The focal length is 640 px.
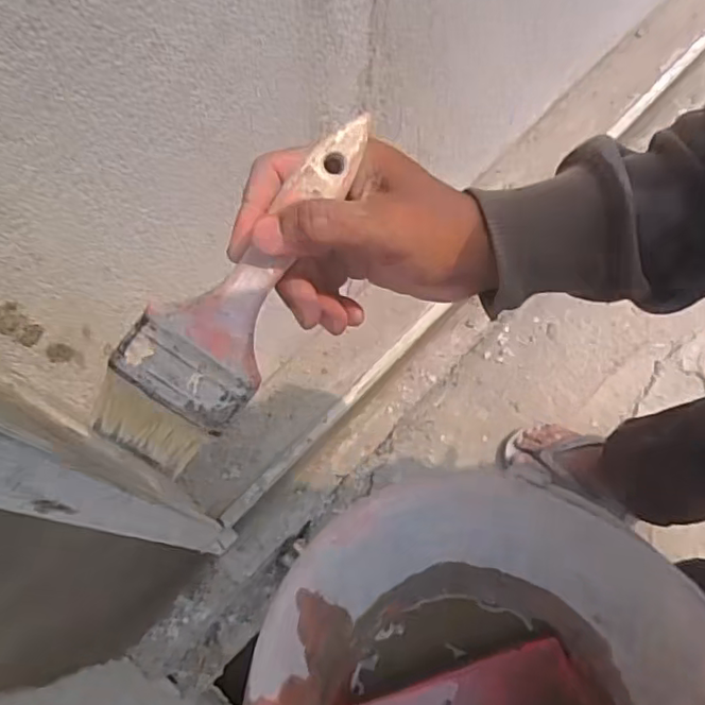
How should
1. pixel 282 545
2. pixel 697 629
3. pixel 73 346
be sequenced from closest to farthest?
pixel 697 629 < pixel 73 346 < pixel 282 545

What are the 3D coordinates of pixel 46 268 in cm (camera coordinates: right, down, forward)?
(-17.4, -4.8, 36.4)

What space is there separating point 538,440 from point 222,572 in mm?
516

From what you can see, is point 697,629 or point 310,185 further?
point 697,629

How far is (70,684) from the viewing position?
0.70m

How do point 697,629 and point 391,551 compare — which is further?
point 391,551

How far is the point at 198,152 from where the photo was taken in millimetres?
397

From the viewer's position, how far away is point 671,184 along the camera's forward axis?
11.68 inches

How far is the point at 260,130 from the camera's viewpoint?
431mm

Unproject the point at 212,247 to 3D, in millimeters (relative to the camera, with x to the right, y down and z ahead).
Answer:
(-106, -79, 486)

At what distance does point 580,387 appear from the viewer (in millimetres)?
1069

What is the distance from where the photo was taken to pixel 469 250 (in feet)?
0.95

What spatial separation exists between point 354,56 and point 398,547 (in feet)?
1.11

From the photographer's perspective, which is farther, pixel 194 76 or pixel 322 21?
pixel 322 21

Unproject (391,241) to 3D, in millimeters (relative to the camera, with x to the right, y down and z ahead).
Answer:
(16, -46, 268)

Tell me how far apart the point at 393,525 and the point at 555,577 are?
0.353 ft

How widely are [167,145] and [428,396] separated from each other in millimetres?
712

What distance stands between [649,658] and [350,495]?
0.65 metres

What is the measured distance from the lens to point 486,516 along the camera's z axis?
389 mm

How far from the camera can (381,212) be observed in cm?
26.7

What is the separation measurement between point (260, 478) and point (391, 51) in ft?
1.58

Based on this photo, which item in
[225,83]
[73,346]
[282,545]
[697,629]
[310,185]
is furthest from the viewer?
[282,545]

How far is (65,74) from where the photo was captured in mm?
291
